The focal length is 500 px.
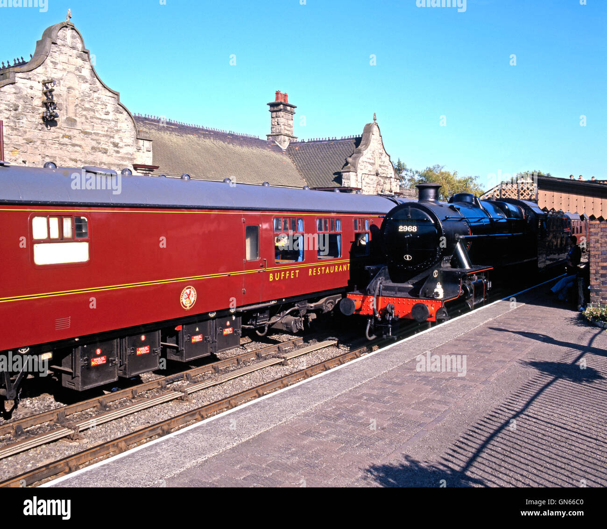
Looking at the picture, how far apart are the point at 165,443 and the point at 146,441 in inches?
51.8

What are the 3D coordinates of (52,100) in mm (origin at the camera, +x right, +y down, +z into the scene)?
(-7832, -5112, 15547)

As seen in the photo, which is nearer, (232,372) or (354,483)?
(354,483)

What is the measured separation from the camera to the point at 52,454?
6.51m

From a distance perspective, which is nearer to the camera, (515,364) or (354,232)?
(515,364)

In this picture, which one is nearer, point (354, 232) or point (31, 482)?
point (31, 482)

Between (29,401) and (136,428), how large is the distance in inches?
90.2

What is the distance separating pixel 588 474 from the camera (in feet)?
16.8

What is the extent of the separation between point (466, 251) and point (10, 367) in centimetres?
934

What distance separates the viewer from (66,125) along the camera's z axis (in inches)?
641

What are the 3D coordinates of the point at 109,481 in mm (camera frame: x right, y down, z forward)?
(-1937, 2171, 4996)

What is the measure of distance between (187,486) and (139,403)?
3.36 meters

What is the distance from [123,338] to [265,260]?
3574 mm

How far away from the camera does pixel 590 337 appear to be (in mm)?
10758

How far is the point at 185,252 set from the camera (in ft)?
29.2

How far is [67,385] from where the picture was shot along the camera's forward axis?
775 centimetres

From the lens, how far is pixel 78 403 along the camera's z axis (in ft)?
25.4

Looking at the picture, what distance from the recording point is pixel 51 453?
6531 millimetres

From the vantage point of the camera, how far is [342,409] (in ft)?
22.6

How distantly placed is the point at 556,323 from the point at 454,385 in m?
5.85

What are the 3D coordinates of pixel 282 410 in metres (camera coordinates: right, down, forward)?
(-0.29, 2.00, 6.86)
